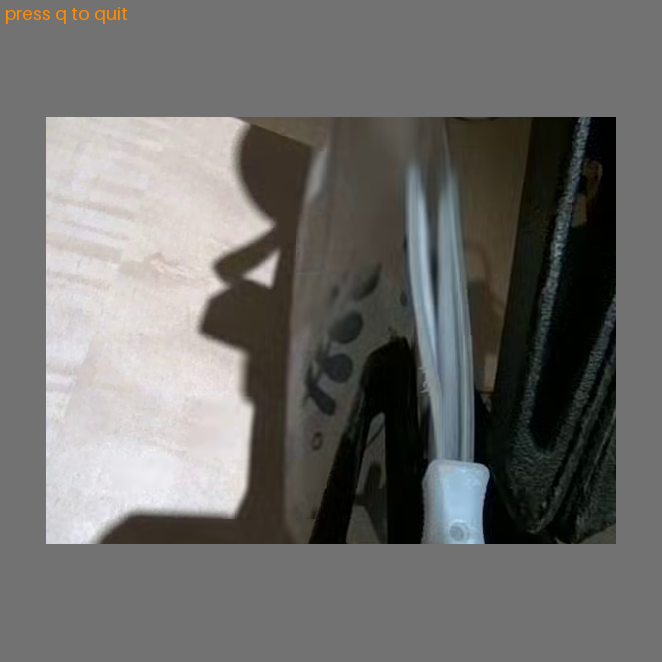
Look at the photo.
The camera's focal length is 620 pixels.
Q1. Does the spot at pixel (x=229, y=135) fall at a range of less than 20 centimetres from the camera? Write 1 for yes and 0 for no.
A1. 0

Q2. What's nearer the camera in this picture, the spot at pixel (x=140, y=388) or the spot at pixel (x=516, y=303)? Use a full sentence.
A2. Between the spot at pixel (x=140, y=388) and the spot at pixel (x=516, y=303), the lens is nearest to the spot at pixel (x=516, y=303).

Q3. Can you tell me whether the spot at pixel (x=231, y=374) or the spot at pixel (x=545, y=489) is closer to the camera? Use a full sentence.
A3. In the depth comparison of the spot at pixel (x=231, y=374) and the spot at pixel (x=545, y=489), the closer one is the spot at pixel (x=545, y=489).

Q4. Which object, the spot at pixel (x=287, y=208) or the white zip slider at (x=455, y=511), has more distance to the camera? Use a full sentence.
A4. As for the spot at pixel (x=287, y=208) and the white zip slider at (x=455, y=511), the farther away is the spot at pixel (x=287, y=208).

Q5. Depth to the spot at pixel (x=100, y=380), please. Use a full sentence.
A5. The spot at pixel (x=100, y=380) is at a depth of 24.5 centimetres.

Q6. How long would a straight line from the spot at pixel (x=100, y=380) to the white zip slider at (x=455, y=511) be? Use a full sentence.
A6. Between the spot at pixel (x=100, y=380) and the white zip slider at (x=455, y=511), the distance is 20.3 centimetres.

